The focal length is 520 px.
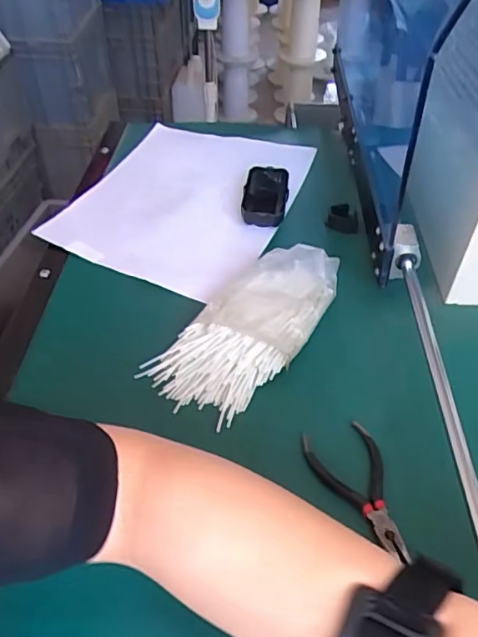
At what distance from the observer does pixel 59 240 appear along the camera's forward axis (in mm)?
602

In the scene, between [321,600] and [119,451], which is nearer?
[321,600]

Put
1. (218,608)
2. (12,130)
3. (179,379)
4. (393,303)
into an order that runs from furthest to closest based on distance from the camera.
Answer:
(12,130) > (393,303) > (179,379) > (218,608)

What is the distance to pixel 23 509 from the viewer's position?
23.0cm

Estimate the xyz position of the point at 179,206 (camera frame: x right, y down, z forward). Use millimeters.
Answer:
(-77, -146, 688)

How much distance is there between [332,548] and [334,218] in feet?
1.621

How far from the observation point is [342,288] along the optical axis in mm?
555

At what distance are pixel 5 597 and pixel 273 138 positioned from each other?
71.8 centimetres

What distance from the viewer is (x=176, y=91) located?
2425 millimetres

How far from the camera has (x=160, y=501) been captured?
0.246 m

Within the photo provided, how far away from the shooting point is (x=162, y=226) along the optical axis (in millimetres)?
660

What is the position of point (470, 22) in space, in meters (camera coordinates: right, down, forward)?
(0.253, -0.322, 0.586)

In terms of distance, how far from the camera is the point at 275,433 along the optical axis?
42.0 centimetres

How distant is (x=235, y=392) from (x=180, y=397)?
0.156ft

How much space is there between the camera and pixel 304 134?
0.847m

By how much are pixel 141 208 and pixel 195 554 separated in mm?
523

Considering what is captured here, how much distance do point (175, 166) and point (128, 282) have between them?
0.254 meters

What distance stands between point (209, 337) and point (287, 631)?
0.290 meters

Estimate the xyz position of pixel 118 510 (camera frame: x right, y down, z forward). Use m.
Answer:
(-0.060, 0.095, 0.254)

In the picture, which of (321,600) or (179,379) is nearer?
(321,600)

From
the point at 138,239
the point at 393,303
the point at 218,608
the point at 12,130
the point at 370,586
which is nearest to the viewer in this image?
the point at 370,586

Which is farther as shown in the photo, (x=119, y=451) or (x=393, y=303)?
(x=393, y=303)

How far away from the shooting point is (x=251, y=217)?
63.5 cm
